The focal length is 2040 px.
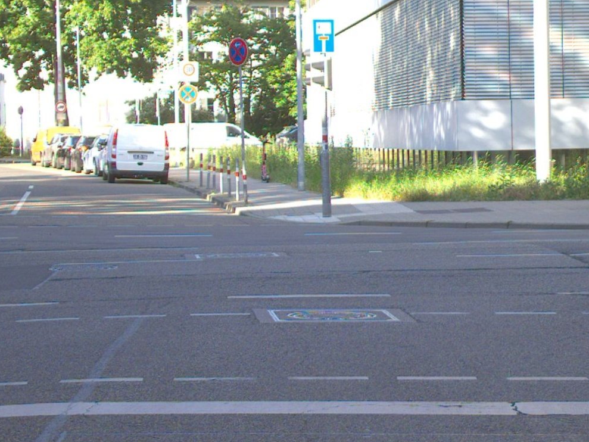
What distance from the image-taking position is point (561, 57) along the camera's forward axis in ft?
141

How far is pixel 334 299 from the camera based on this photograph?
18.4 meters

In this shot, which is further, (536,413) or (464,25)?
(464,25)

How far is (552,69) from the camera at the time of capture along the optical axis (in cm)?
4693

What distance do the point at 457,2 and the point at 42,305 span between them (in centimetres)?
3294

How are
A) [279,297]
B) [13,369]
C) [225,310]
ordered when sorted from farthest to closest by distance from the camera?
[279,297]
[225,310]
[13,369]

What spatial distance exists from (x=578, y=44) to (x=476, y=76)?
247cm

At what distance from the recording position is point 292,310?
17.4 meters

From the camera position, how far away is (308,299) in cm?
1845

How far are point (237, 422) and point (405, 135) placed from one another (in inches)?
1966

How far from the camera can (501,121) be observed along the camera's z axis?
4680cm

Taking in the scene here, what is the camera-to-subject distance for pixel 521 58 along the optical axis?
46.9 metres

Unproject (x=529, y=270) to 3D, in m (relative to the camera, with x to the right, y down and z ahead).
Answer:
(2.51, 0.53, 21.76)

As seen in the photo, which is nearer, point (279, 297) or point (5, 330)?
point (5, 330)

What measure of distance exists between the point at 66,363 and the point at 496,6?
34.1 m

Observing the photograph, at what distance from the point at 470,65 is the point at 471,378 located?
1413 inches

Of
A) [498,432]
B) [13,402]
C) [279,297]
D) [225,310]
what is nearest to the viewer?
[498,432]

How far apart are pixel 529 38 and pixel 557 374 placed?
113 feet

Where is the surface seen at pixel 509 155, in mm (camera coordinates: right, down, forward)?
(5033, -1516, 47565)

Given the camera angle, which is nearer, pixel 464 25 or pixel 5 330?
pixel 5 330

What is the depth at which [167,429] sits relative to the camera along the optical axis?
35.4ft

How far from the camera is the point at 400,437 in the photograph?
10.5 m

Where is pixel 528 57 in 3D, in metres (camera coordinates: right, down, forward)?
(5.41, -3.75, 46.88)
